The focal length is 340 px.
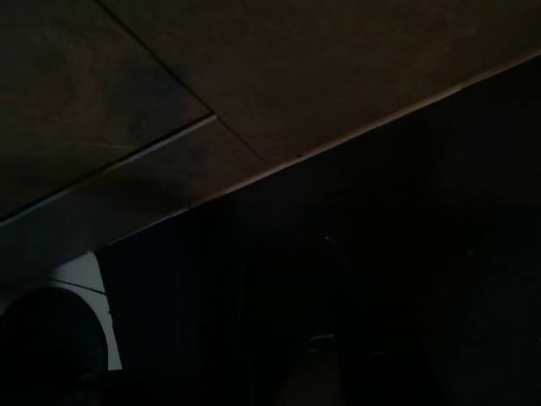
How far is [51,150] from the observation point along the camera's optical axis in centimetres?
31.9

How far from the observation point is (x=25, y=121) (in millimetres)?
274

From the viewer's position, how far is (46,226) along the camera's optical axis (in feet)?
1.593

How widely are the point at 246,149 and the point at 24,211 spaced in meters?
0.290

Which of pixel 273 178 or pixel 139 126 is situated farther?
pixel 273 178

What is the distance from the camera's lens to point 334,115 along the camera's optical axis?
48.5cm

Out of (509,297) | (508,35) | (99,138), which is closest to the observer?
(99,138)

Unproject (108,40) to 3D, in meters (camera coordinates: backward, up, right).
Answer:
(-0.229, 0.105, -0.108)

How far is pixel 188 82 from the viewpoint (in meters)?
0.300

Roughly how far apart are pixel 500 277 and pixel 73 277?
2.769 feet

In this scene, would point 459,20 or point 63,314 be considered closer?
point 459,20

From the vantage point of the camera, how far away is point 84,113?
11.40 inches

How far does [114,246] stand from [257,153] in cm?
43.2

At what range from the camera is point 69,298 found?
0.755m

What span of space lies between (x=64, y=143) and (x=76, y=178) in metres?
0.083

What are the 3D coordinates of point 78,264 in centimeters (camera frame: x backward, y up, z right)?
(-76.8, -15.0, -43.0)

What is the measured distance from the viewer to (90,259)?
761 mm

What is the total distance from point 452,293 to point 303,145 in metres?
0.346

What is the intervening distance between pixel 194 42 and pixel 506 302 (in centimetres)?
58.8

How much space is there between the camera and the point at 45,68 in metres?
0.233

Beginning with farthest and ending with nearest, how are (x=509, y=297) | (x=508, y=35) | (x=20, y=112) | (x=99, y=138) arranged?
(x=509, y=297) > (x=508, y=35) > (x=99, y=138) > (x=20, y=112)

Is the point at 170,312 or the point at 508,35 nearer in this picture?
the point at 508,35

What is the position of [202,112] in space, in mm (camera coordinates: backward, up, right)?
(-354, 87, -69)
